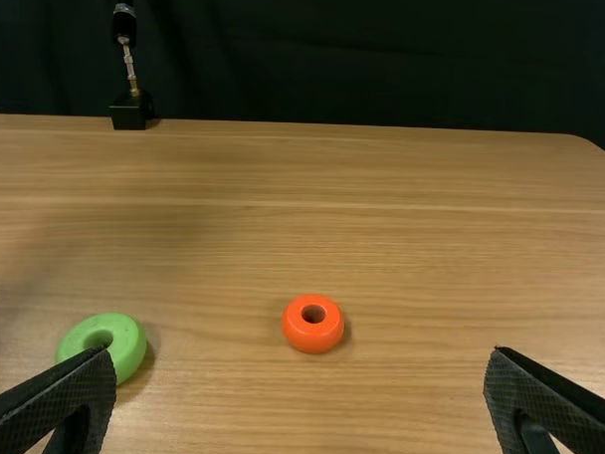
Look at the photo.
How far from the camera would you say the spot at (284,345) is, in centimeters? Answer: The spot at (284,345) sits about 27.2 cm away.
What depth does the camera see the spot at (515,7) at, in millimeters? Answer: Approximately 596 mm.
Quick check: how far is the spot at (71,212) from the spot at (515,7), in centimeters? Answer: About 68.6 cm, straight-line.
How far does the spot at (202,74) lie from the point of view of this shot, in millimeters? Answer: It's 681 mm away.
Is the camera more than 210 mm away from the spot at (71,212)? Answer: Yes.
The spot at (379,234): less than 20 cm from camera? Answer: No.
